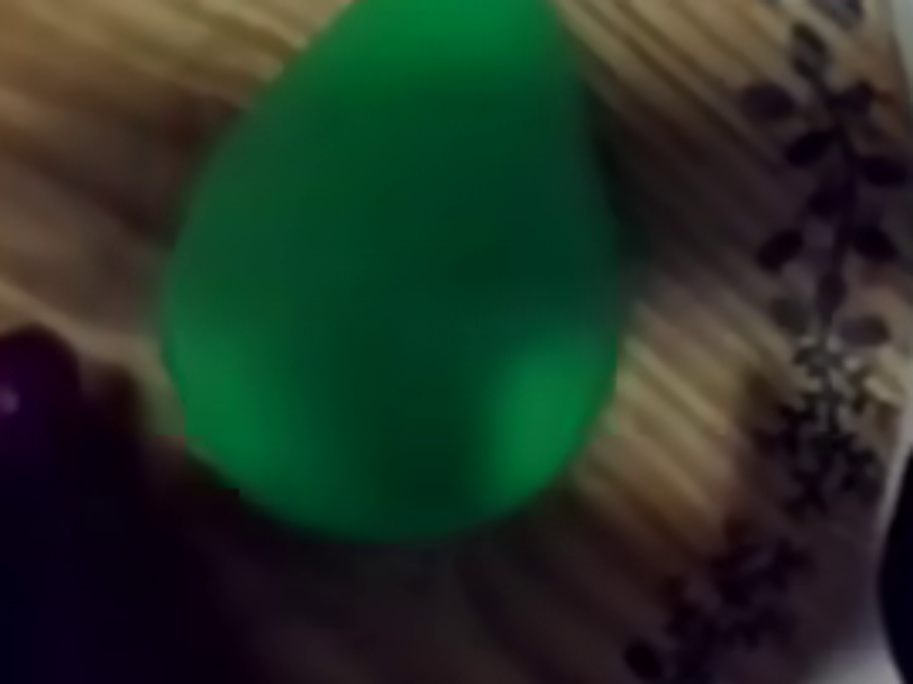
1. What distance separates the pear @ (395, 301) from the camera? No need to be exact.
about 17 cm
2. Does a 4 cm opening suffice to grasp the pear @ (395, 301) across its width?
no
